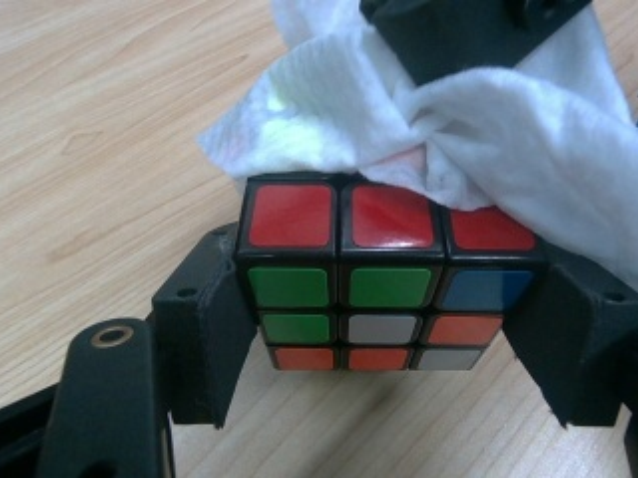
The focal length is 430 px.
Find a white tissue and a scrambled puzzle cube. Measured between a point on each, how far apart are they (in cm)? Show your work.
White tissue: at (519, 140), depth ≈ 7.2 cm
Scrambled puzzle cube: at (383, 275), depth ≈ 7.2 cm
Offset across the image ≈ 3.2 cm
Depth offset = 7.2 - 7.2 = 0.0 cm
Straight-line distance = √(offset across the image² + depth offset²) = √(3.2² + 0.0²) = 3.2 cm
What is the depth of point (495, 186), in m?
0.074
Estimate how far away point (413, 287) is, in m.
0.074
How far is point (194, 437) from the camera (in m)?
0.137
